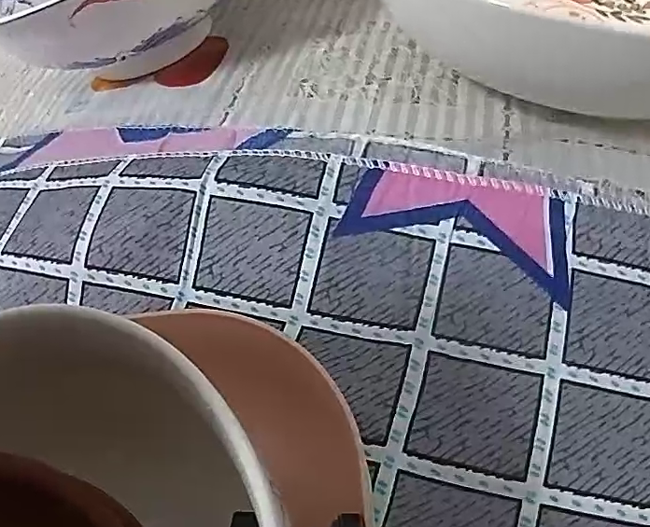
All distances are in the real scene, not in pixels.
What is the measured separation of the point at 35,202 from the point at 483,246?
17.7 centimetres

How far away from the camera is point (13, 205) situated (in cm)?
22.3

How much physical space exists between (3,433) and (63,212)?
11.0cm

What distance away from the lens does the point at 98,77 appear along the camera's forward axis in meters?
0.311

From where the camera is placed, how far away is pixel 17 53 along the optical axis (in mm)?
247

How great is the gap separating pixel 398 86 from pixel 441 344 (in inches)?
5.20

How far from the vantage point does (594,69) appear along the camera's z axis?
0.577ft

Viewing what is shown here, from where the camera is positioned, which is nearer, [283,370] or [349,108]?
[283,370]

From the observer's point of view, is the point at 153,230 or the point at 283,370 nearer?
the point at 283,370

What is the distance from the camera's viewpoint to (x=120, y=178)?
21.3 centimetres

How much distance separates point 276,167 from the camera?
0.205m

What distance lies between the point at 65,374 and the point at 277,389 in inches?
2.02

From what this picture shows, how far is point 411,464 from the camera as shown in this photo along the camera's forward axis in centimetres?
15.4

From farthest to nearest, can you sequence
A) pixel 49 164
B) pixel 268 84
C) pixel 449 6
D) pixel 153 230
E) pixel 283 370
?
pixel 268 84
pixel 49 164
pixel 153 230
pixel 449 6
pixel 283 370

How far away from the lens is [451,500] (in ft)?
0.480

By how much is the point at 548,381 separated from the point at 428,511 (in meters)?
0.054

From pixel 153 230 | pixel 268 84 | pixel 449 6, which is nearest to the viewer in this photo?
pixel 449 6

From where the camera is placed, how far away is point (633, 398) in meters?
0.154

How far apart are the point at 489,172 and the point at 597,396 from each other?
8.5cm

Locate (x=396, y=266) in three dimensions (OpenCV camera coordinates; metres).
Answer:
(0.024, 0.001, 0.192)

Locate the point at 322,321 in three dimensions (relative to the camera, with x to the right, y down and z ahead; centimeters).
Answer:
(-0.1, 1.9, 18.6)

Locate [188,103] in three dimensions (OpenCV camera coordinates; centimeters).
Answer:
(-6.6, -8.1, 27.2)

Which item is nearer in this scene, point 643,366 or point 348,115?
point 643,366
